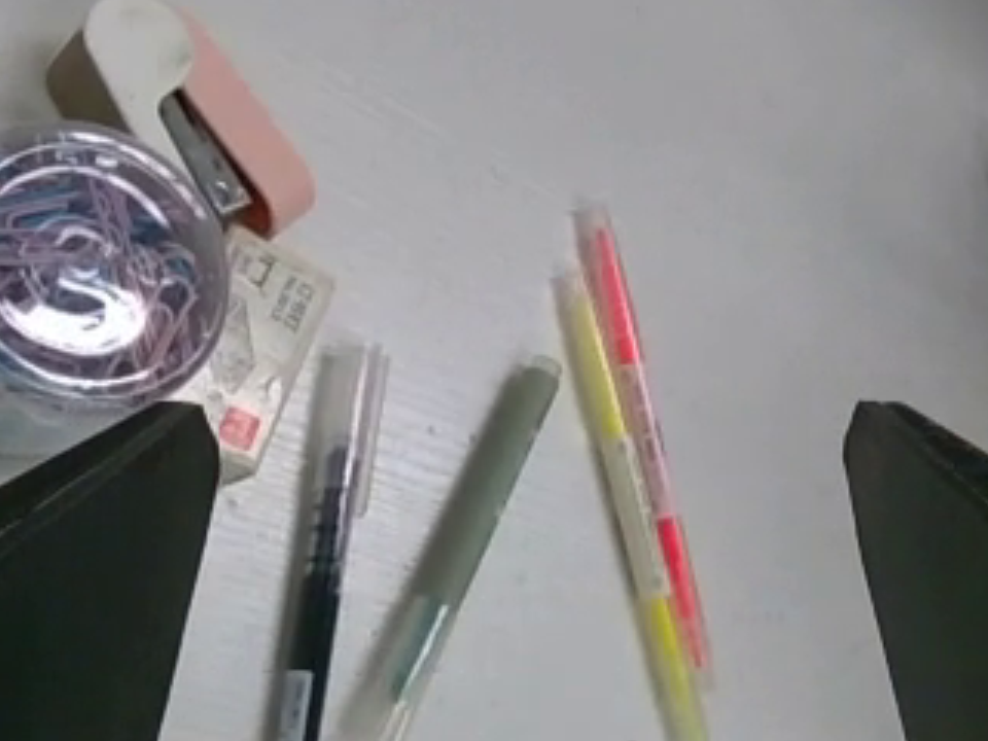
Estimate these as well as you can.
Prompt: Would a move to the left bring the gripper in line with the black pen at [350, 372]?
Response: Yes.

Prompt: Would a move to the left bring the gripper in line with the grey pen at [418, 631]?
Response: Yes.

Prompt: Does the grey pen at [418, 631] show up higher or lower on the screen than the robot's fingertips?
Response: Lower.

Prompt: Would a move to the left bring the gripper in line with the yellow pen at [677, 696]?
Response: No.

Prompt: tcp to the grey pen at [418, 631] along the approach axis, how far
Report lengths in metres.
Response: About 0.042 meters.

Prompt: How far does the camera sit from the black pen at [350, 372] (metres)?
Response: About 0.311 meters.

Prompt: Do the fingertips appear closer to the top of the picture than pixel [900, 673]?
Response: Yes.

